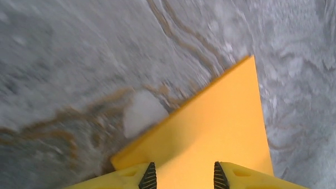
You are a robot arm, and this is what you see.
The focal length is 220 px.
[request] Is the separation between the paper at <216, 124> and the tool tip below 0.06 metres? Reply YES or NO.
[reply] YES
